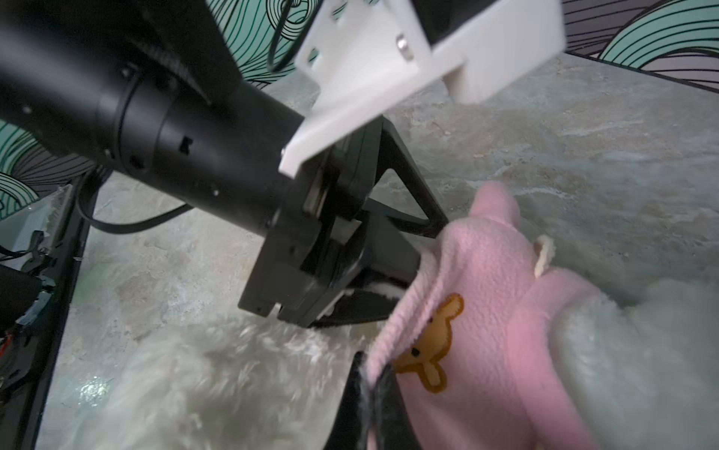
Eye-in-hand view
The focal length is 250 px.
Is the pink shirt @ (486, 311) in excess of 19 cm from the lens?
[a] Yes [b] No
b

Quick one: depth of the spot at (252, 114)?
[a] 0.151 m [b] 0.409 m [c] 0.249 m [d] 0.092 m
d

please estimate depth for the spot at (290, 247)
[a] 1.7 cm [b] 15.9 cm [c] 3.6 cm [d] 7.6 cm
d

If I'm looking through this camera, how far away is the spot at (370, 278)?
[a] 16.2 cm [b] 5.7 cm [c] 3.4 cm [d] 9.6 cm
d

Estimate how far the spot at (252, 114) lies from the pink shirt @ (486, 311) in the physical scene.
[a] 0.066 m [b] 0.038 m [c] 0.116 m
c

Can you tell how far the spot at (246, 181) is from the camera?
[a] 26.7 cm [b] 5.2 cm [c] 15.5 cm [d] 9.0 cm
d

